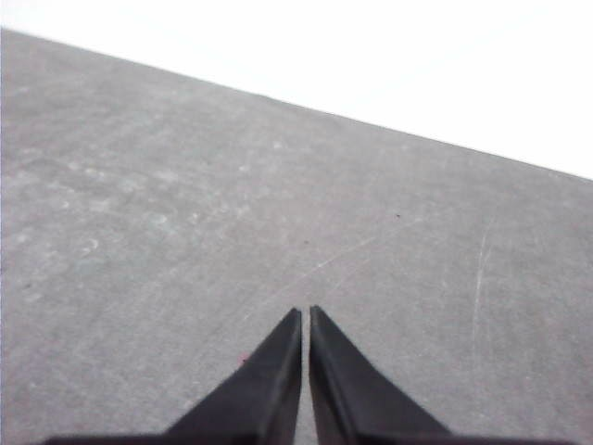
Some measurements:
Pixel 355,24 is 14.4 cm above the tabletop.
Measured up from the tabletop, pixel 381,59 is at 10.6 cm.
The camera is 22.8 cm above the tabletop.
